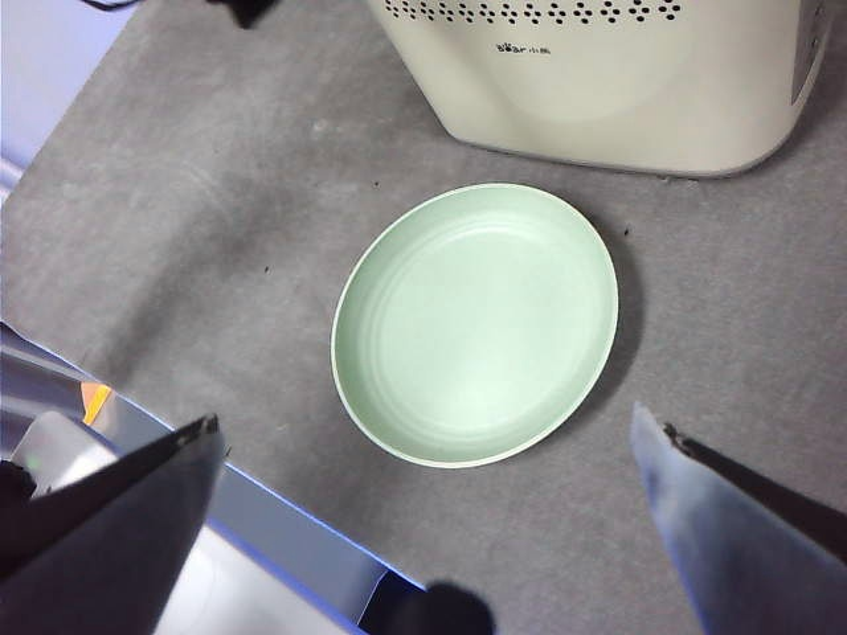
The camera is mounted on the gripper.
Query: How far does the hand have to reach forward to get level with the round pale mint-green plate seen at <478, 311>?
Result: Close to 26 cm.
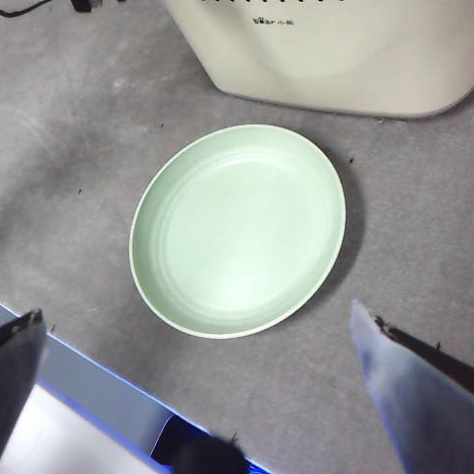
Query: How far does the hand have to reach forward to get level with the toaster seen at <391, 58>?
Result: Close to 21 cm.
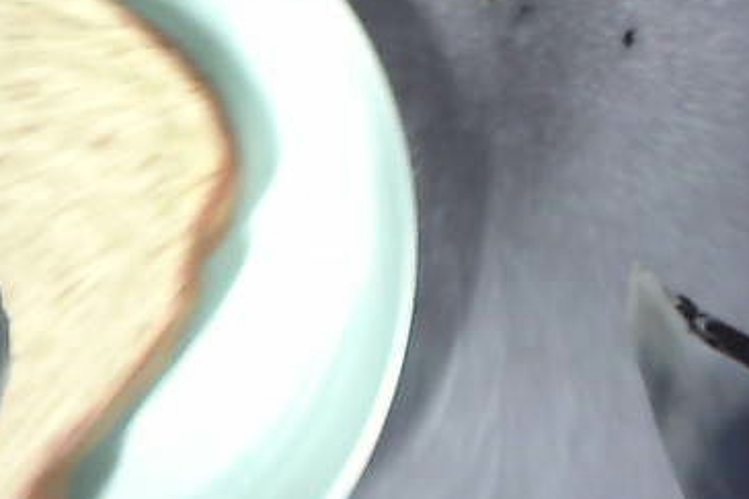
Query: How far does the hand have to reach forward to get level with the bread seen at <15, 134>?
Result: Close to 10 cm.
